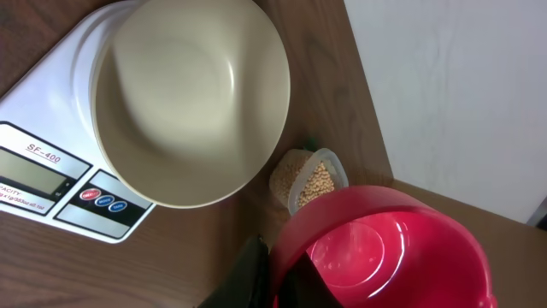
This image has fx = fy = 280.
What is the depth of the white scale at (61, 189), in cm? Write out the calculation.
Physical size ≈ 16.7 cm
Edge pixels: (62, 40), (80, 234)
Apparent size = √((80 - 62)² + (234 - 40)²) = 195 px
Depth = focal length × physical size / apparent size = 280 × 16.7 / 195 = 24.0 cm
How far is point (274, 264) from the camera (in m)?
0.076
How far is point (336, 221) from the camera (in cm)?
7.2
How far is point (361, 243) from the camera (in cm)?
10.2
